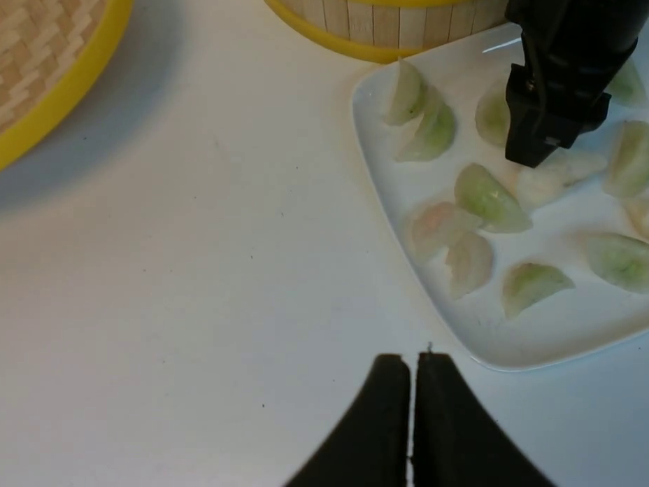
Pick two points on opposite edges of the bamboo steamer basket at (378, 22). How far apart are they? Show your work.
True size: about 15.8 cm
Edge pixels: (286, 23), (502, 23)
Apparent size = 502 - 286 = 216 px
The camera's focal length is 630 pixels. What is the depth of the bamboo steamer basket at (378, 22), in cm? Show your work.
Depth = focal length * true size / apparent size = 630 * 15.8 / 216 = 46.1 cm
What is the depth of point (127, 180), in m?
0.425
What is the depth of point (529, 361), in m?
0.376
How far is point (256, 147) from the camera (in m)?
0.437
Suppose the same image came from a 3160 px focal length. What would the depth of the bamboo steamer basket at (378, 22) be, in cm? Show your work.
Depth = focal length * true size / apparent size = 3160 * 15.8 / 216 = 231.1 cm
